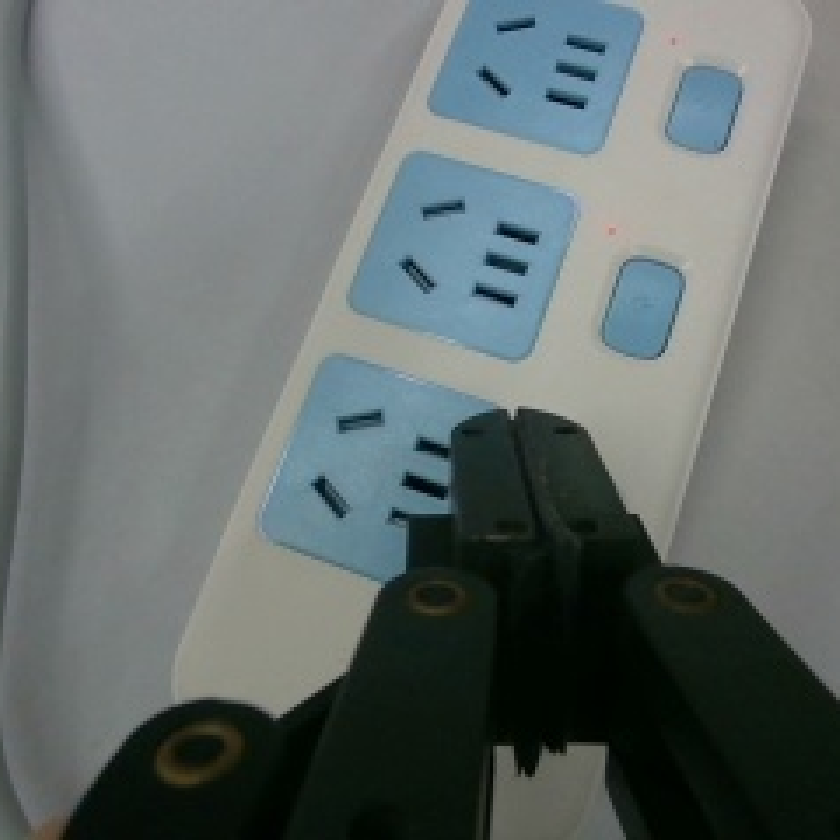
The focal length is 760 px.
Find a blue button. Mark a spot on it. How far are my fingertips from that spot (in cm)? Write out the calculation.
Where the fingertips would meet: pixel (516, 470), depth ~ 11.4 cm
Blue button: pixel (649, 281), depth ~ 13.8 cm
Ahead = object depth - fingertip depth = 13.8 - 11.4 = 2.4 cm
Right of the fingertips ~ 2.6 cm
Down from the fingertips ~ -3.3 cm
Straight-line distance = sqrt(ahead**2 + right**2 + down**2) = sqrt(2.4**2 + 2.6**2 + (-3.3)**2) = 4.8 cm
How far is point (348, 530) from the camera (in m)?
0.13
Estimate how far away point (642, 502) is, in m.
0.13
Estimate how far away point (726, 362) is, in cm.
16.3
